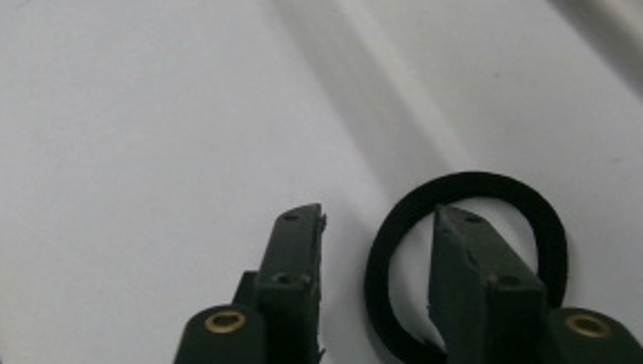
Q: What is the depth value of the spot at pixel (626,121)?
A) 8 centimeters
B) 6 centimeters
C) 12 centimeters
D) 4 centimeters
A: C
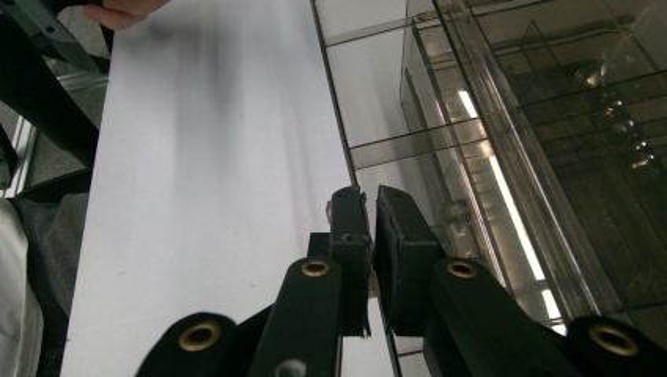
Q: What is the depth value of the spot at pixel (165,159)?
A) 43 centimeters
B) 25 centimeters
C) 75 centimeters
D) 129 centimeters
A: B
